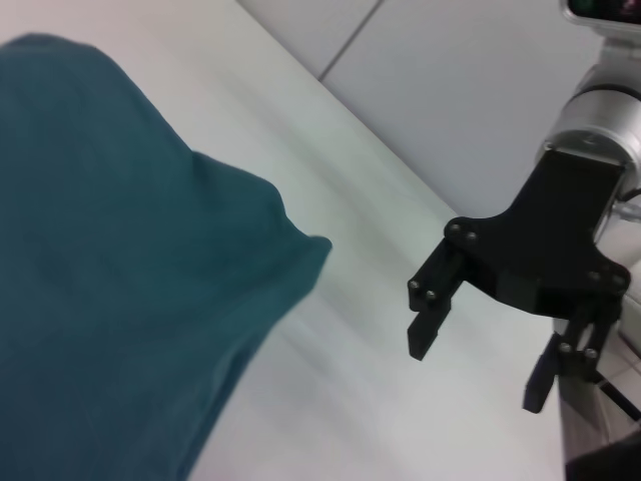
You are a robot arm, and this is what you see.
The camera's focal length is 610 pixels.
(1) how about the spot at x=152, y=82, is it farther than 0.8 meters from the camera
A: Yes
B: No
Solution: B
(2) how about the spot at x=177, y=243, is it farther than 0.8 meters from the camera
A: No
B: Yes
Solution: A
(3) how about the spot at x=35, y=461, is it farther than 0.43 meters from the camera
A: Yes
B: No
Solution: B
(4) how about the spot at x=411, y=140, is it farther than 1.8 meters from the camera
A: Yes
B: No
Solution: B
